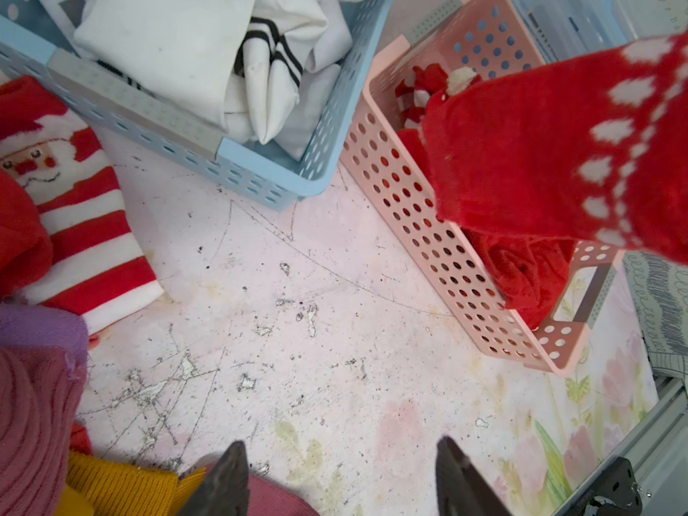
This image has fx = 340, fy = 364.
How far does the striped Santa sock at (25, 128) sit from the gripper fingertips?
(1) 5 inches
(2) 10 inches
2
Which way, and how far, should the hand shift sideways to be centered on the pink basket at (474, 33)?
(1) left by 5 inches
(2) right by 5 inches
2
If we only count the gripper's forward direction, how far is the pink basket from the fingertips?
(1) 22 inches
(2) 14 inches
2
camera view, up or down, to get the fingers pointed at the pink basket
(1) up
(2) down
1
